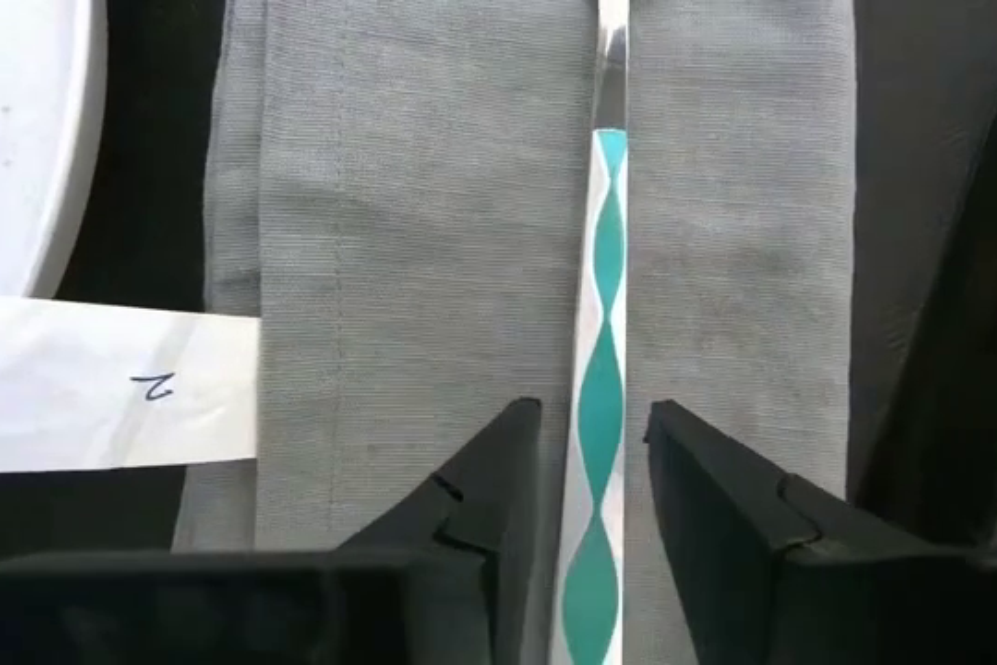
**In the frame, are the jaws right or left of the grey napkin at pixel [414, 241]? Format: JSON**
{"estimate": "right"}

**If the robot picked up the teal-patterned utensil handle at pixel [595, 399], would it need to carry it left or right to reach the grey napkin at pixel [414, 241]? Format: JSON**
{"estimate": "left"}

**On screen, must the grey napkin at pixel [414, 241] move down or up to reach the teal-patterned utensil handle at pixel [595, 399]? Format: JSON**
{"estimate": "down"}

